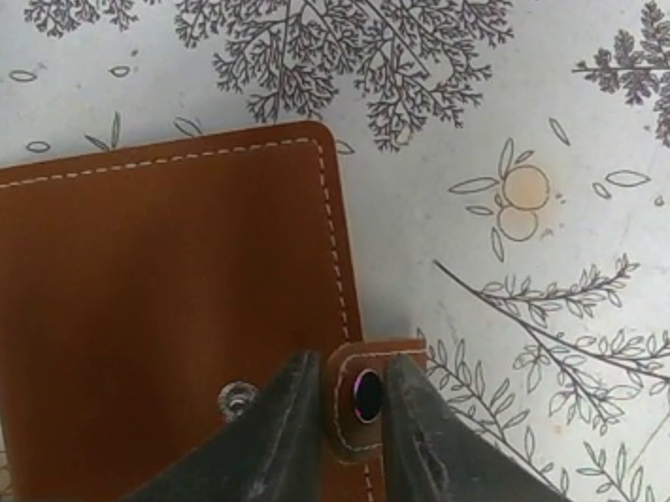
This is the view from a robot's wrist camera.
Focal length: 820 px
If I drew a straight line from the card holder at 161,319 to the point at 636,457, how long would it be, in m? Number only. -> 0.107
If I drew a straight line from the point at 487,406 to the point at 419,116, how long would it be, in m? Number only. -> 0.065
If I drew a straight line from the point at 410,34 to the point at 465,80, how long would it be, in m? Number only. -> 0.015
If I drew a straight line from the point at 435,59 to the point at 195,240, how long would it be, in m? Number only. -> 0.065
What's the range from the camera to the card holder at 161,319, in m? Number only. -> 0.160
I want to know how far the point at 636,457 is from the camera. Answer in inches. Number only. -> 7.0
